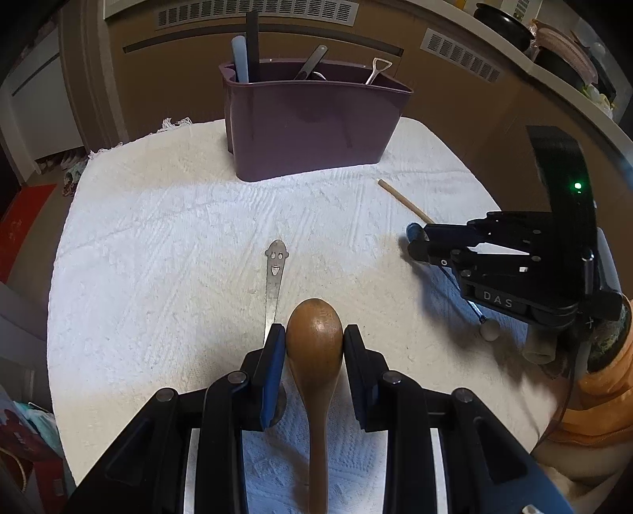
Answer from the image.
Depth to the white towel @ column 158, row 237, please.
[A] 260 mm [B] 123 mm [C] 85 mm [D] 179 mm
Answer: [D] 179 mm
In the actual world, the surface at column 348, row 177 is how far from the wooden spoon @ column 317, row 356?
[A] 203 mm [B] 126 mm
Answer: [A] 203 mm
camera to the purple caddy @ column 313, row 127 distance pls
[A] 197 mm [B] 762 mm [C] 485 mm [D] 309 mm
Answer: [A] 197 mm
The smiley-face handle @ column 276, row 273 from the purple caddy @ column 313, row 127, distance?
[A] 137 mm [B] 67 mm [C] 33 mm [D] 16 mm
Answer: [A] 137 mm
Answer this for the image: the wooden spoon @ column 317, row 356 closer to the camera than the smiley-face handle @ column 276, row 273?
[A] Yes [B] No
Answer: [A] Yes
